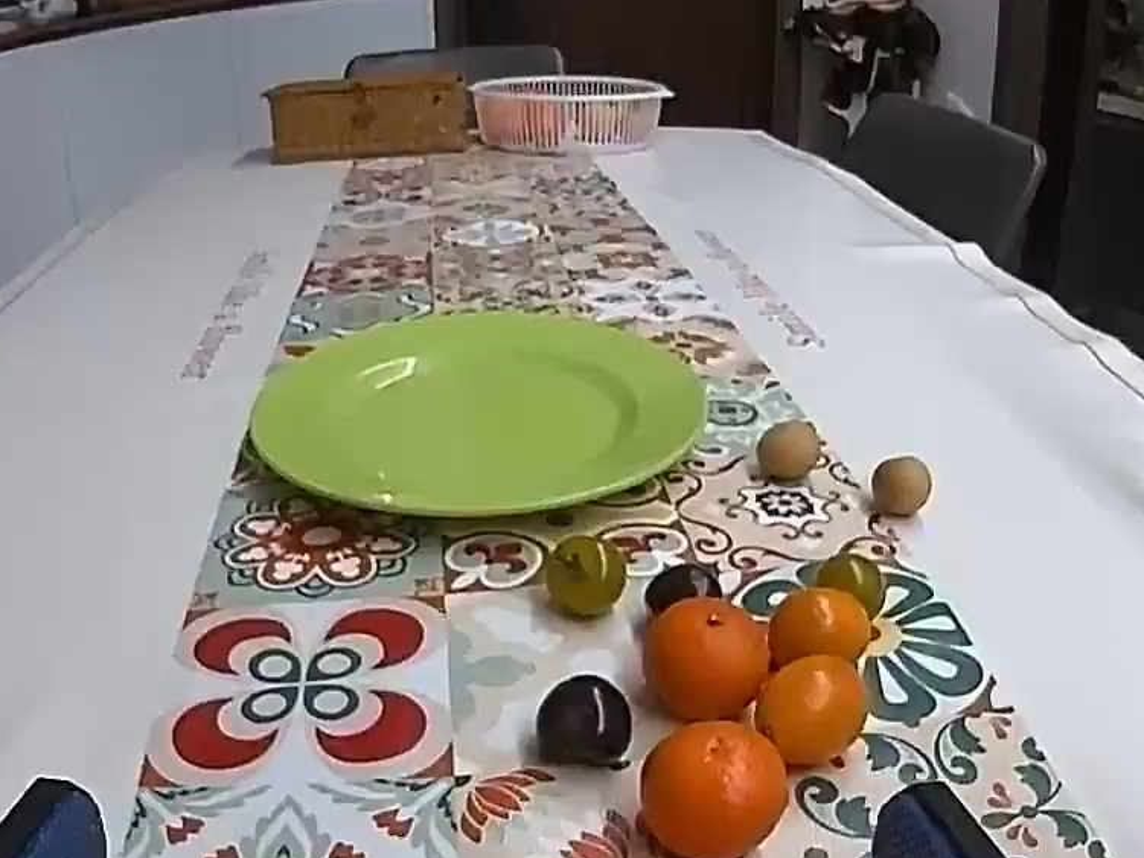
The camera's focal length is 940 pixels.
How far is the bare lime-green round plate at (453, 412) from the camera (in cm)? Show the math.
Real size ≈ 21.7 cm
Edge pixels: (251, 420), (703, 407)
Size in the image = √((703 − 251)² + (420 − 407)²) = 452 px
Depth = focal length × real size / size in the image = 940 × 21.7 / 452 = 45.1 cm
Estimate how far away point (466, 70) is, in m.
1.362
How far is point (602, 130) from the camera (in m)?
1.122
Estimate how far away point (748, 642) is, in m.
0.280
